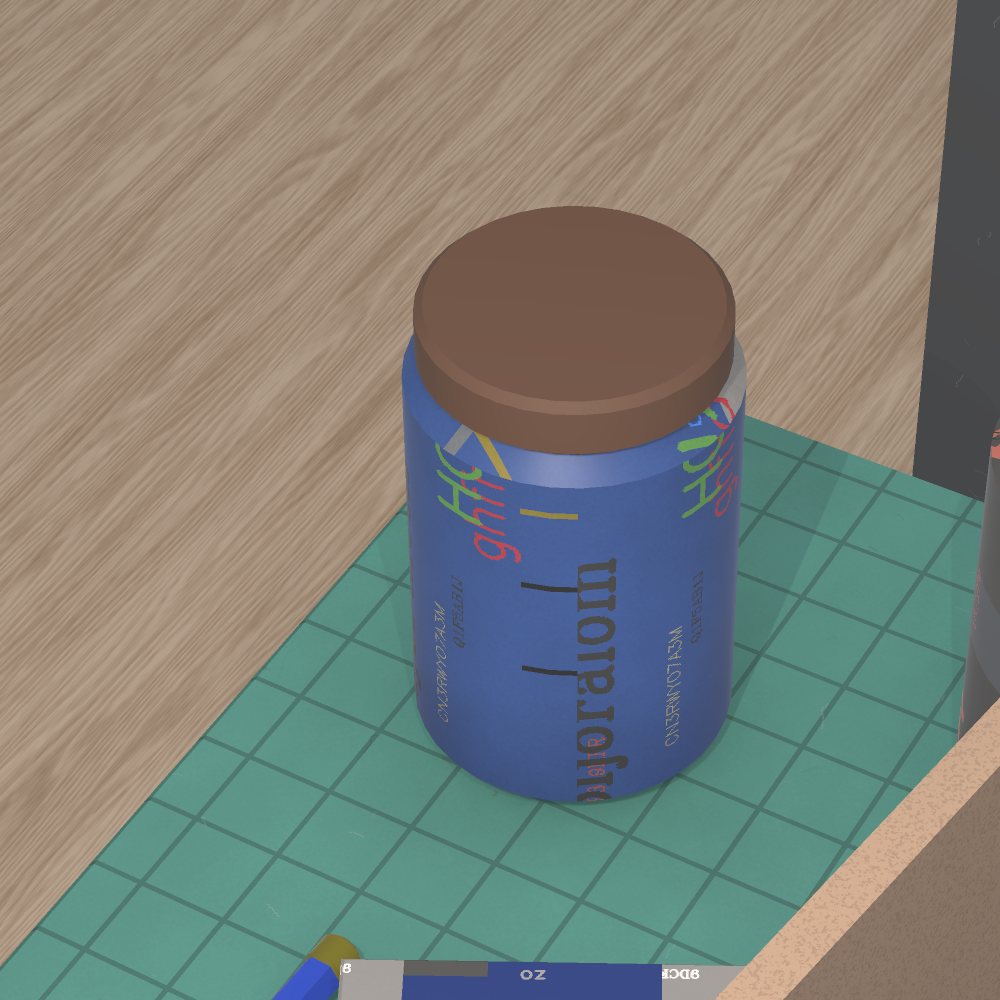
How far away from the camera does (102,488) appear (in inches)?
84.89

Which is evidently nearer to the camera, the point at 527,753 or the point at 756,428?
the point at 527,753

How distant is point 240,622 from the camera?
2.07 m

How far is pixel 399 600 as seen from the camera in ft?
2.78

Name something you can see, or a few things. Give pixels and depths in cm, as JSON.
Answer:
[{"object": "jar", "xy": [573, 501], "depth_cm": 72.5}]

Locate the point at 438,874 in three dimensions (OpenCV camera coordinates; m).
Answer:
(-0.014, 0.086, 0.782)

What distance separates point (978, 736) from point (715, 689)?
0.699ft

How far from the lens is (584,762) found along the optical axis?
781mm

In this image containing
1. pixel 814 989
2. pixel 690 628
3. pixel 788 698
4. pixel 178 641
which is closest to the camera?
pixel 814 989

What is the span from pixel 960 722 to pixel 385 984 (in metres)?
0.15

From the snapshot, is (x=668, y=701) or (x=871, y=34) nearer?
(x=668, y=701)

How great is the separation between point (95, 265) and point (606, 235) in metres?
1.60

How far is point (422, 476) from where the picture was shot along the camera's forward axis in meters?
0.75

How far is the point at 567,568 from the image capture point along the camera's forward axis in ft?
2.42

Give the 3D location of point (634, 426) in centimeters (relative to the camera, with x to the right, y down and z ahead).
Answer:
(2.8, -1.5, 71.7)

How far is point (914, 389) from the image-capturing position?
221.5cm

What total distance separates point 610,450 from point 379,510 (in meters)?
1.42

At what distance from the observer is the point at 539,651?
0.76 m
